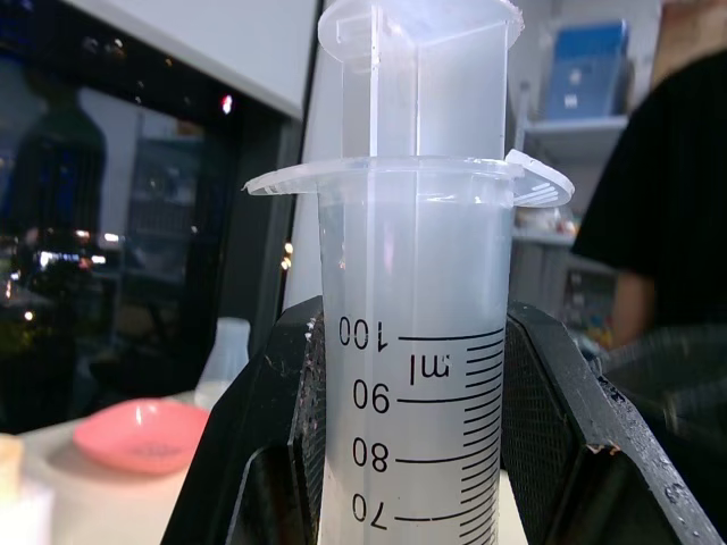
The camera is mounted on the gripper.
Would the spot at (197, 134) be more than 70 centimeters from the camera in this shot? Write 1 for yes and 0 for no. 1
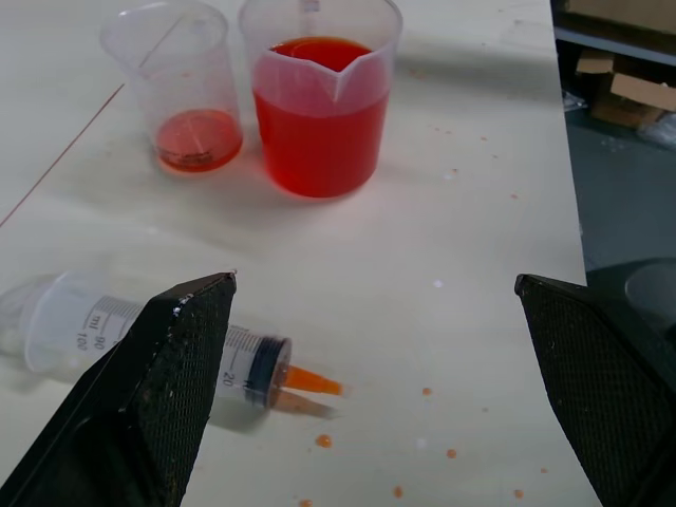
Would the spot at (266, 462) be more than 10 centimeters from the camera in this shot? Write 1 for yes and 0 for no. 1
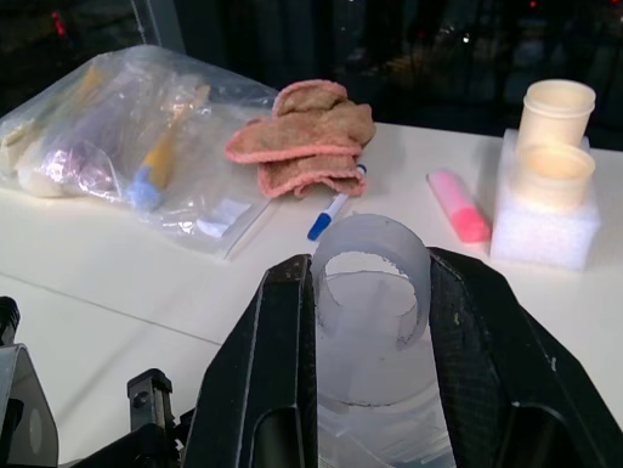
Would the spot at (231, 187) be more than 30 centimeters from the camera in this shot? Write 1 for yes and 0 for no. 1
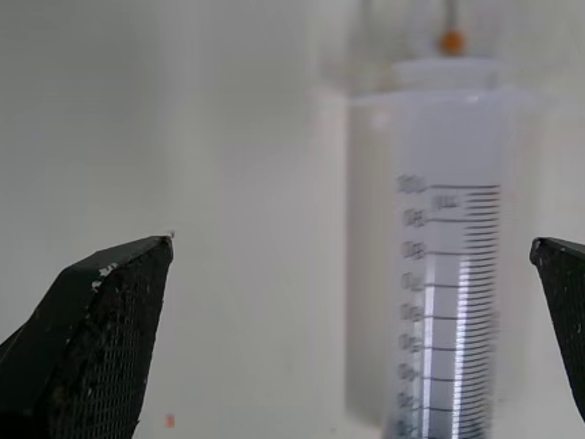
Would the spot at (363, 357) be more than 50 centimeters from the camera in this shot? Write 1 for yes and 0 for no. 0
